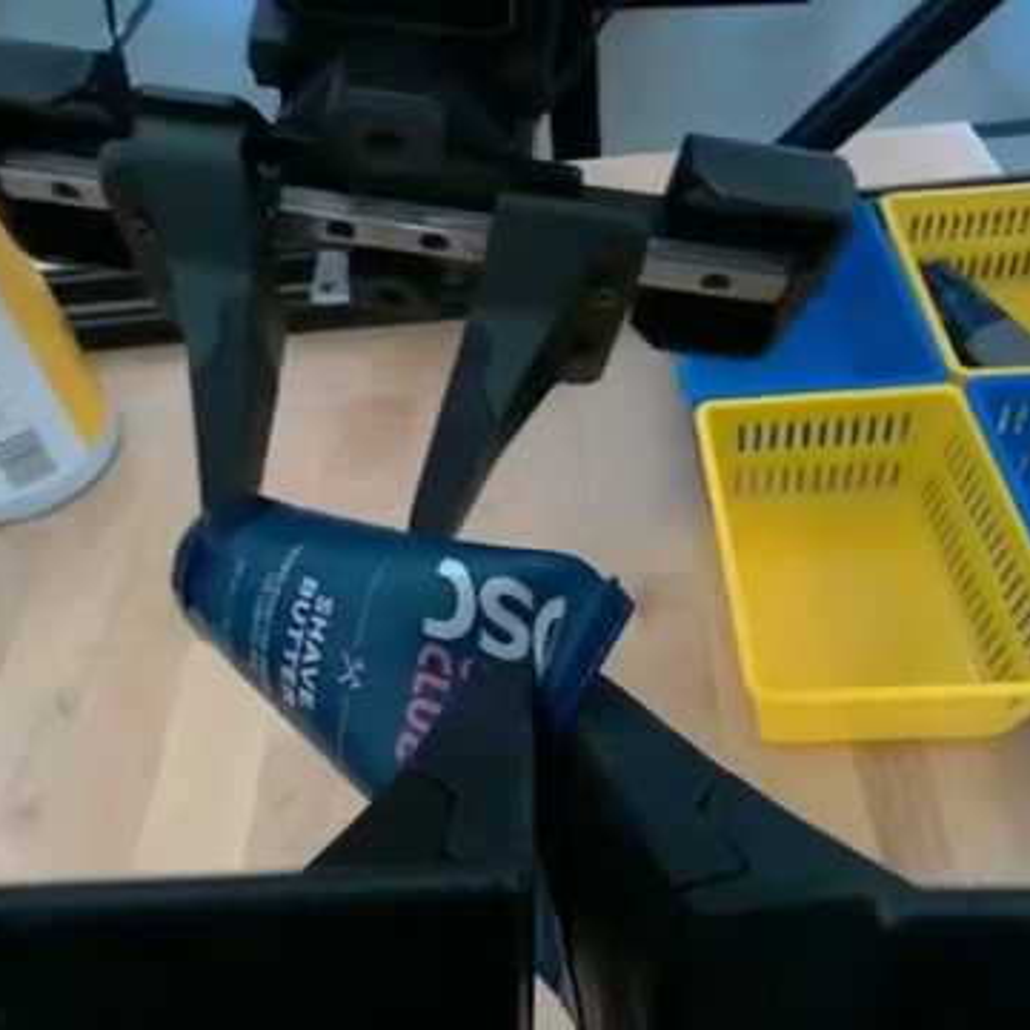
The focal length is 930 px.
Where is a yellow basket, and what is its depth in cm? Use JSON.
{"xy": [902, 630], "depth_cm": 38.1}
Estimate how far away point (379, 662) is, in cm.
11.3
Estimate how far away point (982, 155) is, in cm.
60.2
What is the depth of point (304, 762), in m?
0.382
